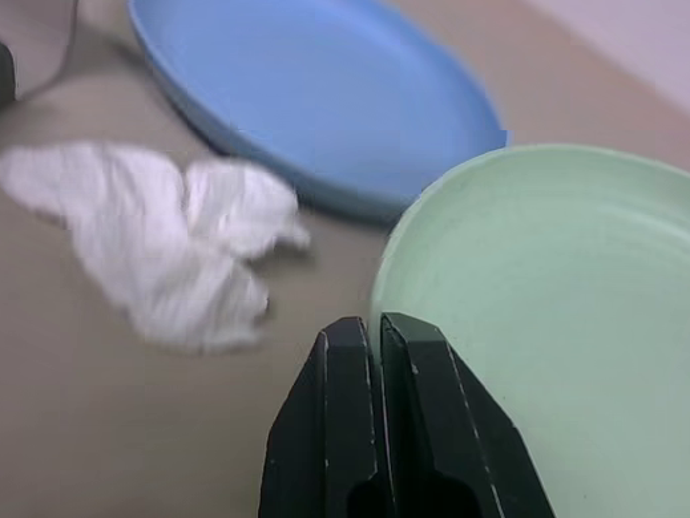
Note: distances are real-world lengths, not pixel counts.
distance from the point at column 656, row 343 to the point at column 274, row 257 is roughly 12.1 cm
The direct distance between the point at column 406, row 157 and the point at column 205, row 283 works out to 14.7 cm.
The point at column 157, row 189 lies at roughly 13.8 cm from the camera.
Out of the point at column 281, row 484 and the point at column 471, row 287, the one further from the camera is the point at column 471, row 287.
The point at column 157, row 189 and the point at column 281, row 484 sit about 9.9 cm from each other.
Comparing how far the point at column 656, row 343 and the point at column 274, row 257 are from the camera, the farther is the point at column 274, row 257.
